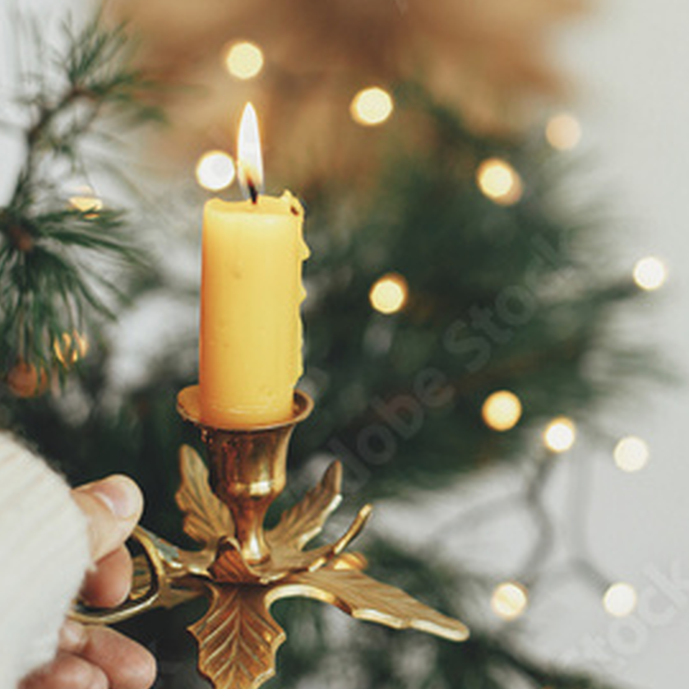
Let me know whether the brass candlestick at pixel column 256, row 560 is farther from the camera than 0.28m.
yes
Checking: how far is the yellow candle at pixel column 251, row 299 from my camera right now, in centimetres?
around 36.5cm
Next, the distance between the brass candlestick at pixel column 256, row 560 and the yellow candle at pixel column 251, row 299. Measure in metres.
around 0.071m
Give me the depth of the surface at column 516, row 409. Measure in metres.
around 0.586m
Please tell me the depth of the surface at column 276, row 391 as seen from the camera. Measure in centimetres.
around 37.4cm
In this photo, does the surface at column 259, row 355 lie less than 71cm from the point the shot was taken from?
yes
